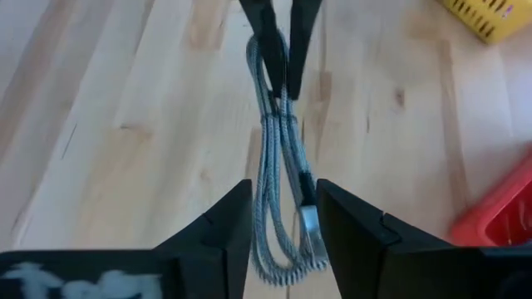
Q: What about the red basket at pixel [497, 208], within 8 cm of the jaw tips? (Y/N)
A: N
